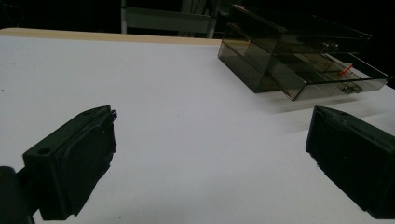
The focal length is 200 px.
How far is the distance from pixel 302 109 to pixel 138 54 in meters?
0.30

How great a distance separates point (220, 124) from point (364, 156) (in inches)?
7.56

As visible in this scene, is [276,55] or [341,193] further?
[276,55]

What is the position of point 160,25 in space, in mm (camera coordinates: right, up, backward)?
(-310, 724, -1690)

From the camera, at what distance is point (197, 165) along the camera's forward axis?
0.662 feet

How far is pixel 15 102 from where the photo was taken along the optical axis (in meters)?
0.22

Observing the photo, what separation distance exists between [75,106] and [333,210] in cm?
29.3

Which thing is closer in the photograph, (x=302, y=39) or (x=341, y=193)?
(x=341, y=193)

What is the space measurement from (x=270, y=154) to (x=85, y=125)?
211 millimetres

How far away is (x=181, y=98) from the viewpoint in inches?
11.24

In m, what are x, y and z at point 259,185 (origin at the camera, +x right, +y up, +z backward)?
(0.061, -0.072, -0.198)

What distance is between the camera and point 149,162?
0.634 ft

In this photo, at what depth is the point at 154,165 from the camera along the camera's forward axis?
0.19 m

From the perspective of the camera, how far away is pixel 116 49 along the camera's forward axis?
1.194 ft

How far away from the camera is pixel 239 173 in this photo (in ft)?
0.67

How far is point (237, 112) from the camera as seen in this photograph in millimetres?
287

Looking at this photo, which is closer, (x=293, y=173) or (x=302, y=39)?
(x=293, y=173)
